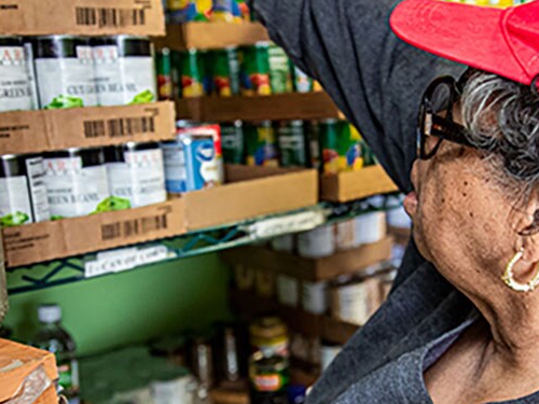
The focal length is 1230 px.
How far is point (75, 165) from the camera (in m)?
1.035
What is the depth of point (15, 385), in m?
0.750
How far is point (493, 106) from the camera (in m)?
0.833
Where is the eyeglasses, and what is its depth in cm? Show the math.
Location: (440, 117)
Opposite edges: (432, 156), (446, 75)
Size in the image = √((446 - 432)² + (156 - 75)²) = 82 px
Actual size ≈ 6.0 cm
Distance = focal length × actual size / size in the image = 1230 × 6.0 / 82 = 90.0 cm
